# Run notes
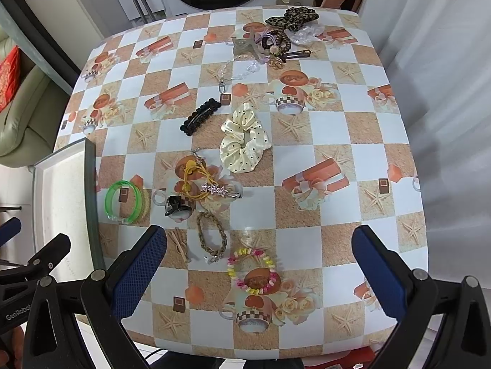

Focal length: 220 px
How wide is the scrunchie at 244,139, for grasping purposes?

About 7.5 cm.

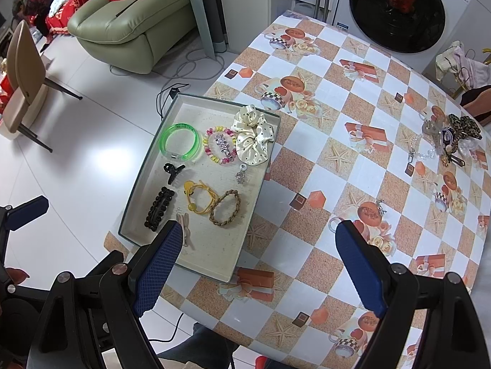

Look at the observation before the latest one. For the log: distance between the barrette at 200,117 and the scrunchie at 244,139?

9.1 cm or so.

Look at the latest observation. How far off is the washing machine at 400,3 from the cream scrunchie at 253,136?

97.2 cm

